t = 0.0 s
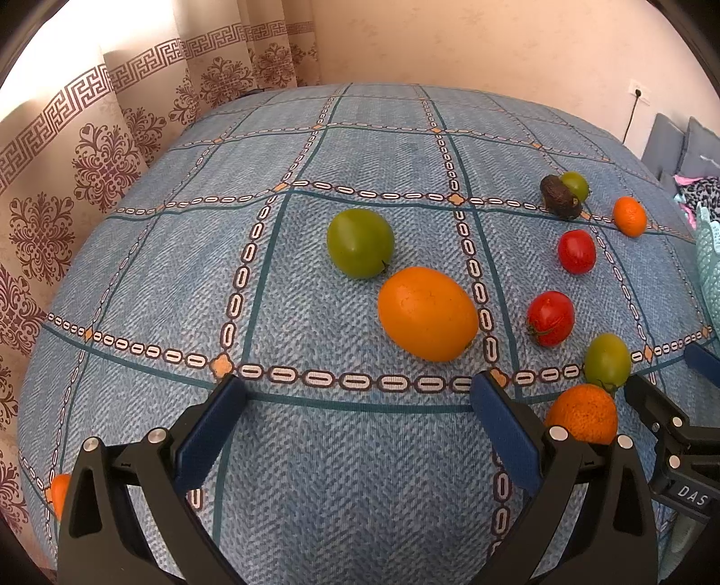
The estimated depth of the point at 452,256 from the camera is fifteen centimetres.
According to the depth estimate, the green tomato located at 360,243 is twelve centimetres from the camera.
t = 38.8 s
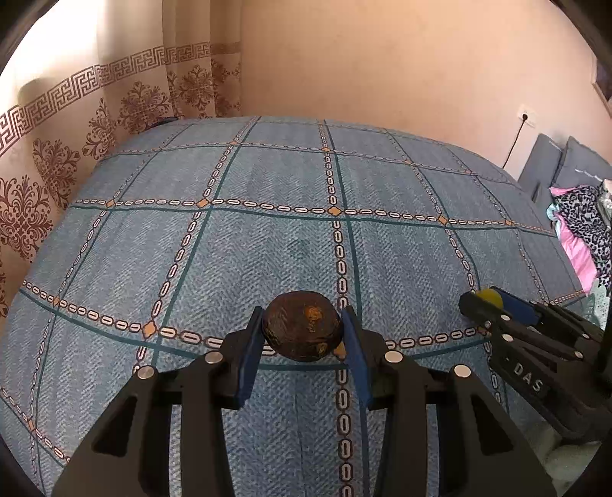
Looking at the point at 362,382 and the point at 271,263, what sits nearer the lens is the point at 362,382.
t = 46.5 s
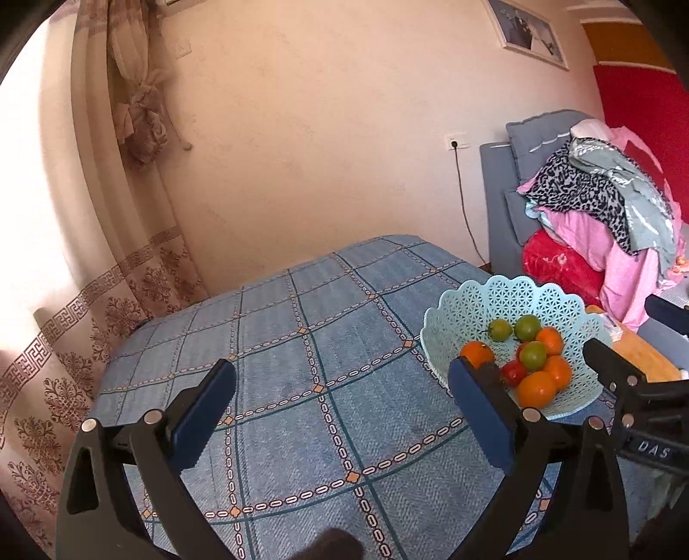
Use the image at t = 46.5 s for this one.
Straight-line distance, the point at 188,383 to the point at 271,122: one hundred thirteen centimetres.
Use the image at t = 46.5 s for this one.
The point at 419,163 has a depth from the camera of one hundred twenty-seven centimetres.
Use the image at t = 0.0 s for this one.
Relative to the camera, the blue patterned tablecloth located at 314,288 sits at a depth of fourteen centimetres.
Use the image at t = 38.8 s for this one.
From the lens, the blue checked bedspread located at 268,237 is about nineteen centimetres away.
